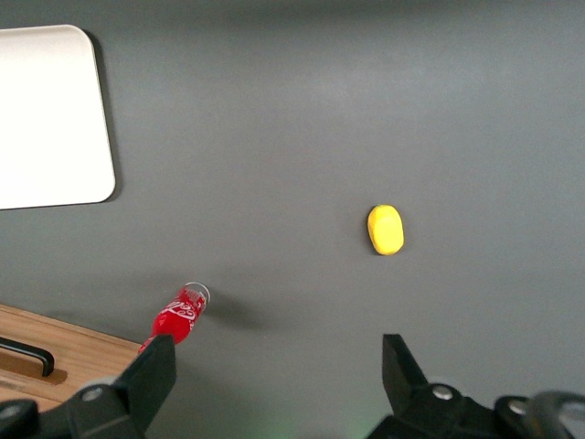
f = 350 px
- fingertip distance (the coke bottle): 15.4 inches
